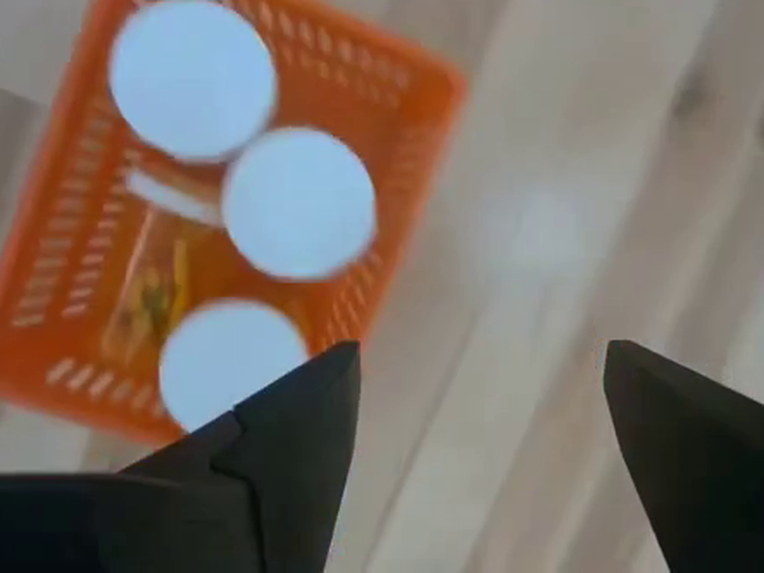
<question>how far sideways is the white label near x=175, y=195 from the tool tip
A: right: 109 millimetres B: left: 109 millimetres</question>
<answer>B</answer>
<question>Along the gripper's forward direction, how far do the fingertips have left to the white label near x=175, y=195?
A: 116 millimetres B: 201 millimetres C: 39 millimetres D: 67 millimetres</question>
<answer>A</answer>
